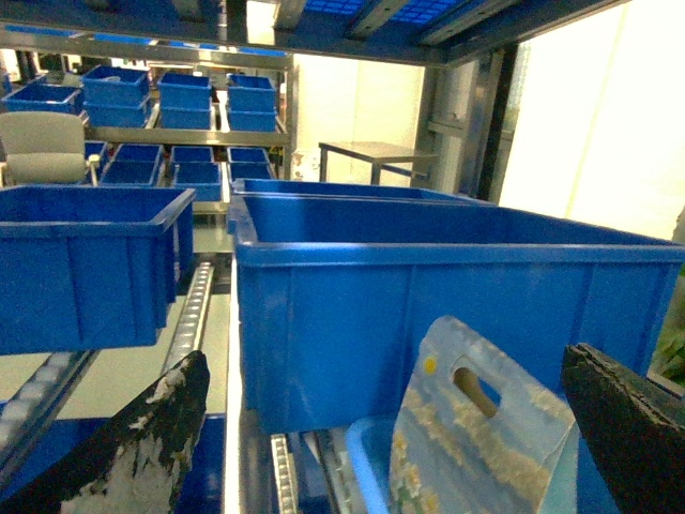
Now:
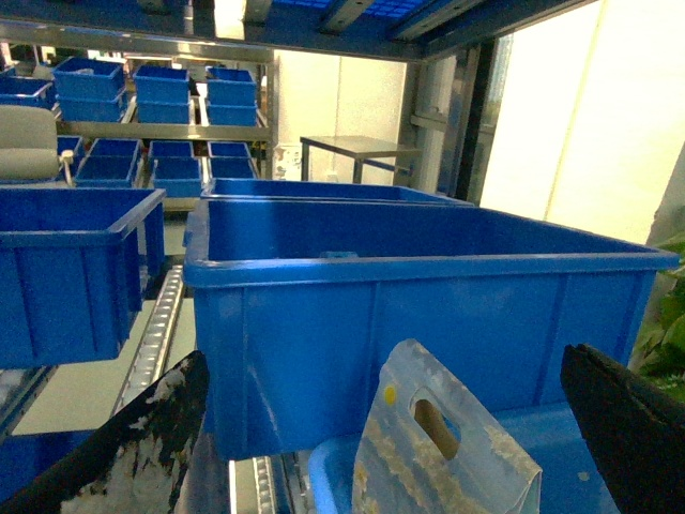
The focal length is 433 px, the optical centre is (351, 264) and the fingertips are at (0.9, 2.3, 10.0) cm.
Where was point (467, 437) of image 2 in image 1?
[507, 395]
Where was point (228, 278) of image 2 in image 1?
[277, 258]
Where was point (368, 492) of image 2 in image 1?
[408, 457]
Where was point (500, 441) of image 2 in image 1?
[539, 396]
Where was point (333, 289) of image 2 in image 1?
[373, 272]
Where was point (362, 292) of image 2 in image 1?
[398, 276]
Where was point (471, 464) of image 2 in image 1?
[512, 418]
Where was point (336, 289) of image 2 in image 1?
[376, 272]
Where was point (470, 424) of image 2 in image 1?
[510, 384]
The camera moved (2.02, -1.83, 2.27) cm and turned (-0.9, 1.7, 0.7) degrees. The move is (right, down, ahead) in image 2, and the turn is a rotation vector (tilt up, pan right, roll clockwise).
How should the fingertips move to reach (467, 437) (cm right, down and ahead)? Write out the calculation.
In image 1: (507, 395)
Lens distortion: small
Without the rotation = (507, 395) rotated by (0.9, -1.7, -0.7) degrees = (493, 385)
Parallax in y = 385 - 437 = -52 px
Pixels from centre = 385 - 264 = 121 px
Depth = (focal length · move down - pixels from centre · move ahead) / parallax = (433 · (-1.83) - 121 · 2.27) / (-52) = (-792.39 - 274.67) / (-52) = -1067.06 / (-52) = 20.5 cm
Right of the camera ≈ 5.6 cm
Down from the camera ≈ 8.4 cm
From the fingertips = (right, down, depth) - fingertips = (5.6, 8.4, 20.5) - (0.9, 2.3, 10.0) = (4.7, 6.1, 10.5) cm
If I closed now, would that point be between the fingertips? no
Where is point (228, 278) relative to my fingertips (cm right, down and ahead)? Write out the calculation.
In image 1: (277, 258)
Lens distortion: small
Without the rotation = (277, 258) rotated by (0.9, -1.7, -0.7) degrees = (264, 252)
Parallax in x = 264 - 228 = 36 px
Pixels from centre = 264 - 351 = -87 px
Depth = (focal length · move right - pixels from centre · move ahead) / parallax = (433 · 2.02 - (-87) · 2.27) / 36 = (874.66 - (-197.49)) / 36 = 1072.15 / 36 = 29.8 cm
Right of the camera = (x - centre x) · depth / focal length = (228 - 351) · 29.8 / 433 = -8.5 cm
Down from the camera = (y - centre y) · depth / focal length = (278 - 264) · 29.8 / 433 = 1.0 cm
From the fingertips = (right, down, depth) - fingertips = (-8.5, 1.0, 29.8) - (0.9, 2.3, 10.0) = (-9.4, -1.3, 19.8) cm
If I closed now, would that point be between the fingertips? no
